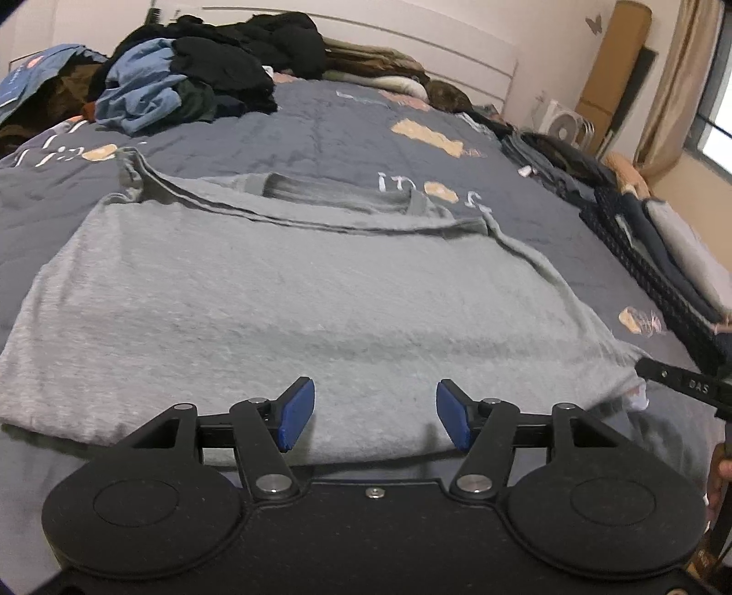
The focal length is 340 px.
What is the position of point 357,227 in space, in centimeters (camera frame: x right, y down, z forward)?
(-1.7, -7.2, 31.9)

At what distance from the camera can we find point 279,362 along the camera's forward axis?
0.192 m

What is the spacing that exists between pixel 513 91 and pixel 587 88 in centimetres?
49.6

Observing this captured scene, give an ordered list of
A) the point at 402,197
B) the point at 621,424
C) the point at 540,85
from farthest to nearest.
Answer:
the point at 540,85, the point at 402,197, the point at 621,424

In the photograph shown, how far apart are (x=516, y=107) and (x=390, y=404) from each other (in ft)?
6.545

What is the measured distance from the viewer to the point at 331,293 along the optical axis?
0.242 meters

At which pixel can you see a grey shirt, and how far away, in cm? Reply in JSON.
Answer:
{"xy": [298, 298], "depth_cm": 22.8}

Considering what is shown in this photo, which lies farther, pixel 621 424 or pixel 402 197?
pixel 402 197

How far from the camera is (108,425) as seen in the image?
0.431 ft

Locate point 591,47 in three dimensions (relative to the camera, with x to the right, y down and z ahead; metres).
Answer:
(1.308, -1.549, 1.318)

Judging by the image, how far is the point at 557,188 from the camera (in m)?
0.723

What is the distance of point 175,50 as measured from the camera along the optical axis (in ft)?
1.430

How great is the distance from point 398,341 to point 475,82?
1.797 metres

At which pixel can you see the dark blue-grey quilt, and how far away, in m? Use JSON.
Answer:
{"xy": [330, 133], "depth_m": 0.585}

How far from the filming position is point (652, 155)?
1.086 metres

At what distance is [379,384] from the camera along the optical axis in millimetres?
198

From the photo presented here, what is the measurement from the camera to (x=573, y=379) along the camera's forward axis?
227mm

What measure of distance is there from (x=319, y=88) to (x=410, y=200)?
0.805 meters

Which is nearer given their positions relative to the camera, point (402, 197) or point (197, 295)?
point (197, 295)
